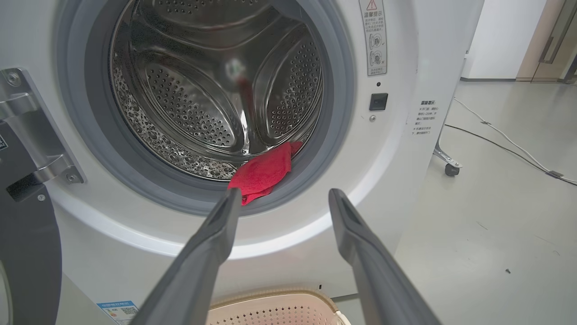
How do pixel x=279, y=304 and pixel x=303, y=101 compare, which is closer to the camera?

Pixel x=279, y=304

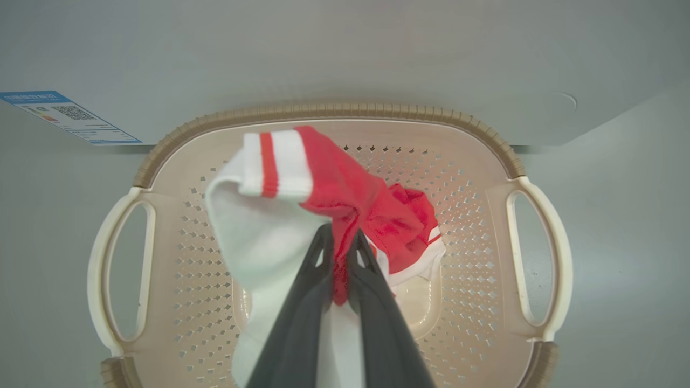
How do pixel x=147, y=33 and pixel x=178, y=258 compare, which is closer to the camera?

Pixel x=147, y=33

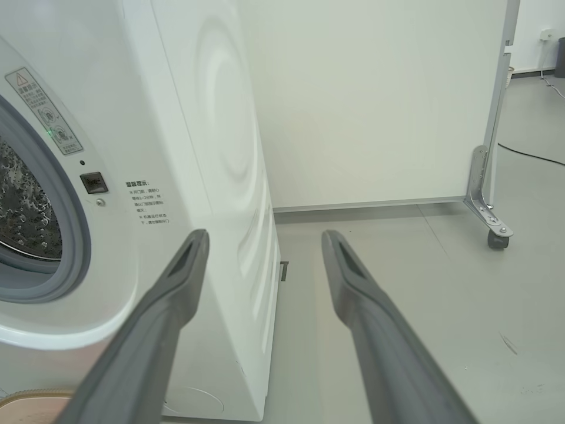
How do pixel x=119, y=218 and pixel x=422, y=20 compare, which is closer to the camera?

Pixel x=119, y=218

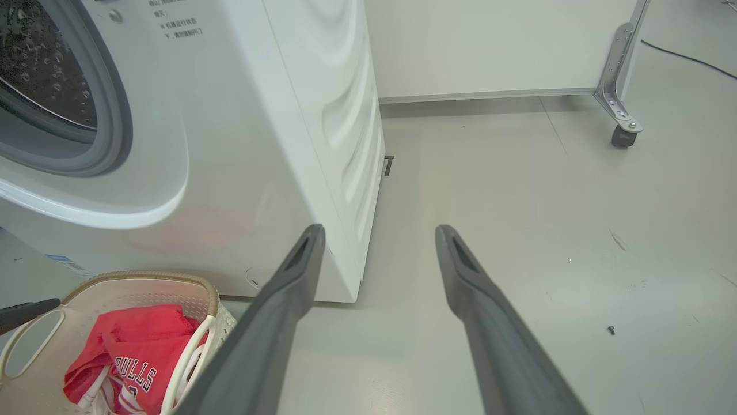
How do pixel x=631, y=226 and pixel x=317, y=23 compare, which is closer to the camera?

Pixel x=317, y=23

